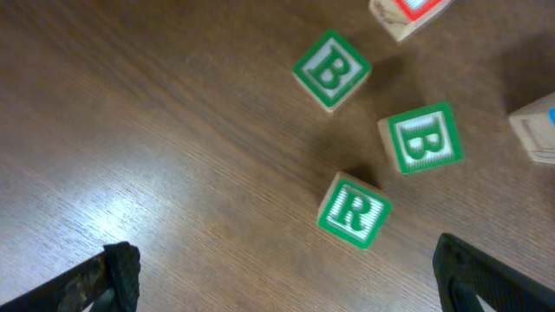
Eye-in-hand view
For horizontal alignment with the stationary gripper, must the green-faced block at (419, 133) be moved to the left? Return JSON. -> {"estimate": true}
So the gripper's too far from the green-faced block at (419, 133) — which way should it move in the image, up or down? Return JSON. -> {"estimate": "up"}
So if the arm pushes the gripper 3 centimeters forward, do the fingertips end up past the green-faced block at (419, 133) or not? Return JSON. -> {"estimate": false}
